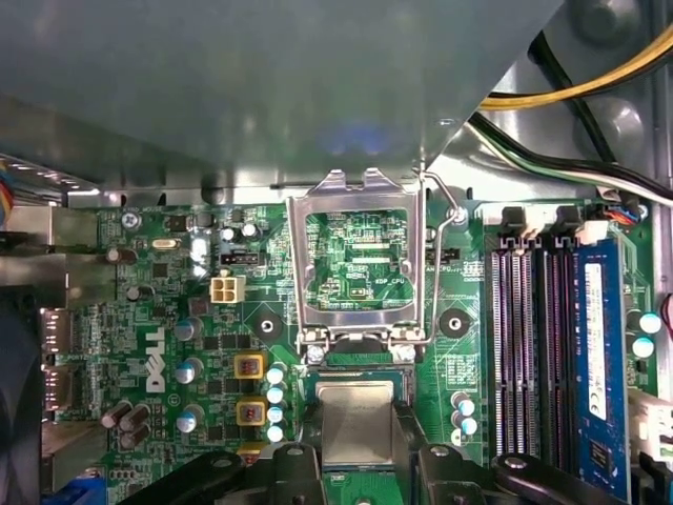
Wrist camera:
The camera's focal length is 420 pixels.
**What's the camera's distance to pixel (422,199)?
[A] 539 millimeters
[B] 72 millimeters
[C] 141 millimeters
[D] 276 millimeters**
C

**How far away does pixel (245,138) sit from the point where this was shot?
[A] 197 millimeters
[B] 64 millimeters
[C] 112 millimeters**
C

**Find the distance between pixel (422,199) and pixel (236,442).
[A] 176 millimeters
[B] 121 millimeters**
B

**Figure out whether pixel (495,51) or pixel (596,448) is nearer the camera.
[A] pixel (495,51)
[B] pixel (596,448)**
A

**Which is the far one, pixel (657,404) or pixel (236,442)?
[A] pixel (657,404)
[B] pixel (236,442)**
B

